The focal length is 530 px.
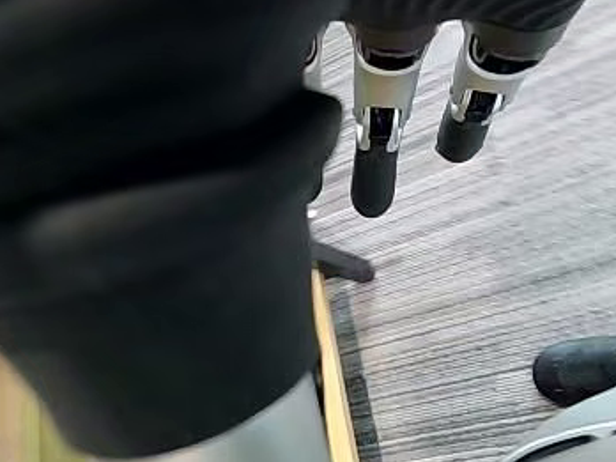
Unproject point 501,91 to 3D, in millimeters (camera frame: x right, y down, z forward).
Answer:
(54, -39, 144)

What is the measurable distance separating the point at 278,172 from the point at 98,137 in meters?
0.016

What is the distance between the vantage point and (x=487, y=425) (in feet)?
1.726

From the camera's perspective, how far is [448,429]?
54.6 centimetres

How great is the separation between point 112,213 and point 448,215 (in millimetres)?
567

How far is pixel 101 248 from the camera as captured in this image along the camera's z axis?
0.155ft

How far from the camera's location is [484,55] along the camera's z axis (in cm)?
12.3

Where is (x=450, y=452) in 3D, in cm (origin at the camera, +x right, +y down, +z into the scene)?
(14.7, 22.9, 54.1)

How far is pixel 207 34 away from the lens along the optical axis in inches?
1.69

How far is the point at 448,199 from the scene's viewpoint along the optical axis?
1.934ft

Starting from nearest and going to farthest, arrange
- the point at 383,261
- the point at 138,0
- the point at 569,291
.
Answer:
the point at 138,0 → the point at 569,291 → the point at 383,261

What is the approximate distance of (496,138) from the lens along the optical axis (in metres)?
0.573

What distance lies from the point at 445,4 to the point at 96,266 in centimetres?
6.1

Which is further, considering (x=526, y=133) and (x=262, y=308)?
(x=526, y=133)

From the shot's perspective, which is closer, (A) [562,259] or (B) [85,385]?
(B) [85,385]

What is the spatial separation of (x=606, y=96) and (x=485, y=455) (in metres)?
0.384

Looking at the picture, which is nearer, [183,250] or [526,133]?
[183,250]

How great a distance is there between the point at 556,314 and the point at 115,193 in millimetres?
538

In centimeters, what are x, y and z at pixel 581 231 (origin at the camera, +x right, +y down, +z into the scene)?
(27.2, 0.0, 51.2)

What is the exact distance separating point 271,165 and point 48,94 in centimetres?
1.9

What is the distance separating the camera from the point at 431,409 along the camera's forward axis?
559 millimetres

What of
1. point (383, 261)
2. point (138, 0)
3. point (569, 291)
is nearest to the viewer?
point (138, 0)

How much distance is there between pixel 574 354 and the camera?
0.485 m
